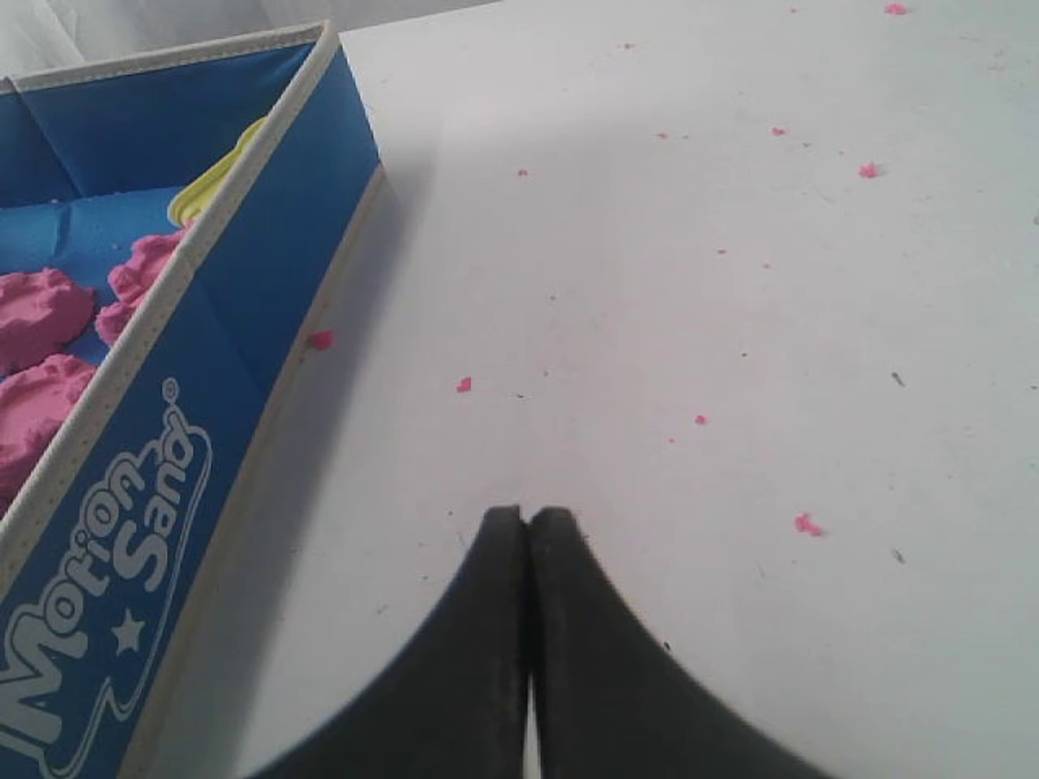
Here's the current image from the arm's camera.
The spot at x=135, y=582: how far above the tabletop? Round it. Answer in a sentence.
Relative to the tabletop, the height of the spot at x=135, y=582 is 0.03 m.

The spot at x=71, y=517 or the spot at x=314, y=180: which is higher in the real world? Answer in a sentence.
The one that's higher is the spot at x=71, y=517.

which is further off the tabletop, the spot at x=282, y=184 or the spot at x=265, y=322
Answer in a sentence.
Of the spot at x=282, y=184 and the spot at x=265, y=322, the spot at x=282, y=184 is higher.

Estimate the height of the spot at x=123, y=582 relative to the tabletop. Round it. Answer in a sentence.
The spot at x=123, y=582 is 0.04 m above the tabletop.

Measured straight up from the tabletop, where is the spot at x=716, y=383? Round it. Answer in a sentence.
Relative to the tabletop, the height of the spot at x=716, y=383 is 0.00 m.

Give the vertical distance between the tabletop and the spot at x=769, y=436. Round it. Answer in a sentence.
Relative to the tabletop, the height of the spot at x=769, y=436 is 0.00 m.

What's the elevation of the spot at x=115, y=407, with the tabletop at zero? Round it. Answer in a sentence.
Measured up from the tabletop, the spot at x=115, y=407 is at 0.08 m.

